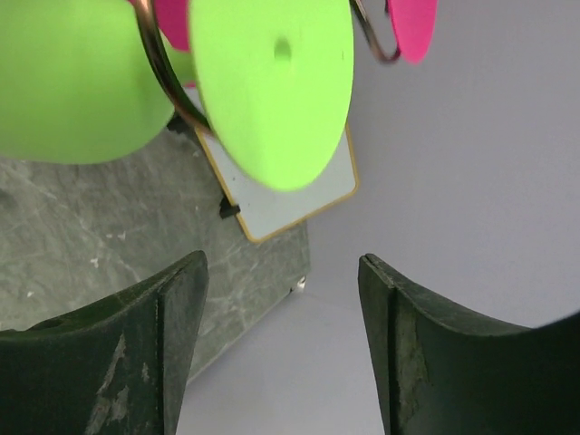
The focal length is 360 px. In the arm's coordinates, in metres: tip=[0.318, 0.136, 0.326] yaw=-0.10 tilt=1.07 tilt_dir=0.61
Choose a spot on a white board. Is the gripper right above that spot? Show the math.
White board: at (268, 212)
Spot straight below the gripper: (14, 177)
Gap right in the picture ≈ 0.311 m
Gap up in the picture ≈ -0.094 m
Picture right, in the arm's axes = (cos(yaw), sin(yaw)) = (cos(-0.10), sin(-0.10)) = (0.995, -0.100)
Picture up, in the arm's axes = (-sin(yaw), cos(yaw)) = (0.100, 0.995)
Move = gap right * picture right + gap up * picture up = 0.311 * (0.995, -0.100) + (-0.094) * (0.100, 0.995) = (0.300, -0.125) m
Target = tip + move = (0.318, 0.136) + (0.300, -0.125) = (0.618, 0.011) m
Length of the move = sqrt(0.300^2 + (-0.125)^2) = 0.325 m
Lined up (within 0.02 m)? 0.325 >= 0.02, so no
